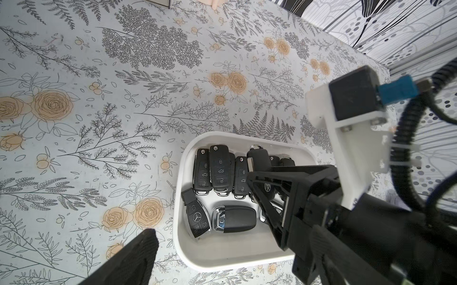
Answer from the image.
the chrome-ended fob at pixel (234,218) from gripper fingertips = 7.2in
fingertip-to-car key at pixel (202,184) distance = 6.5in
